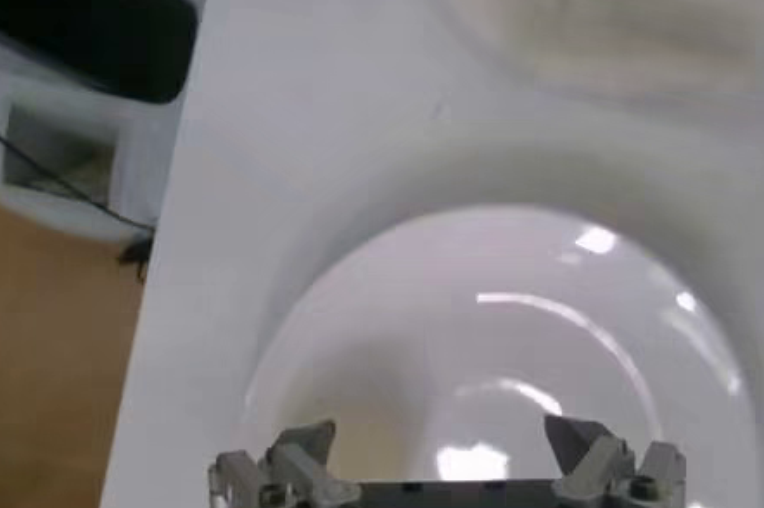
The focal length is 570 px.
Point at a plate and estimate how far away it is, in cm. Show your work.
Position in the image: (509, 329)
Edge pixels: (304, 297), (753, 451)
Span in pixels = √((753 - 304)² + (451 - 297)²) = 475 px
Real span ≈ 28.9 cm
Distance = focal length × real span / span in pixels = 570 × 28.9 / 475 = 34.7 cm
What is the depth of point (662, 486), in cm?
15.6
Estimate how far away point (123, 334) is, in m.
1.104
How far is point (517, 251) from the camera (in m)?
0.348
